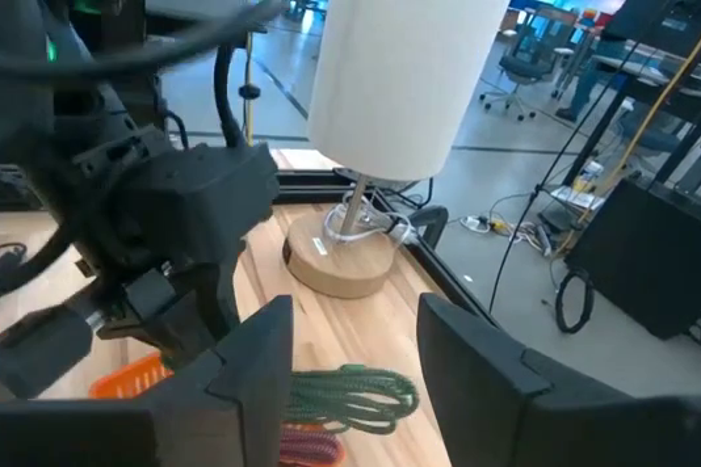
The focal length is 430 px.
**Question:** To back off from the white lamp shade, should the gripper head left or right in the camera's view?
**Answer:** Left.

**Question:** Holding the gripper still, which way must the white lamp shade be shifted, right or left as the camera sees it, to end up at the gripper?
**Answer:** Left.

